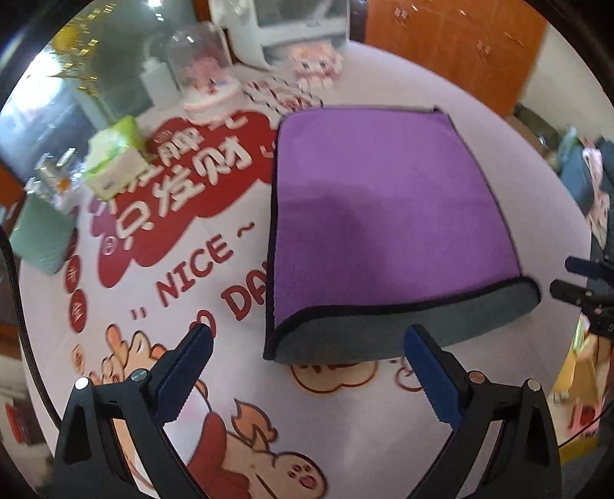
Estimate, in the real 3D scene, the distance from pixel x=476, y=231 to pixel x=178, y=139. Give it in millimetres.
~442 millimetres

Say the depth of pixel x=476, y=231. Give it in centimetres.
The depth is 21.4 centimetres.

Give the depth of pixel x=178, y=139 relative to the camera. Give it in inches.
Somewhere near 12.2 inches.

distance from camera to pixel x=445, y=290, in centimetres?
Estimated at 19.2 centimetres.

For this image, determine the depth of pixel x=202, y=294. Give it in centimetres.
It's about 20.8 centimetres away.

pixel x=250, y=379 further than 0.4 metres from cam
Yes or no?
no

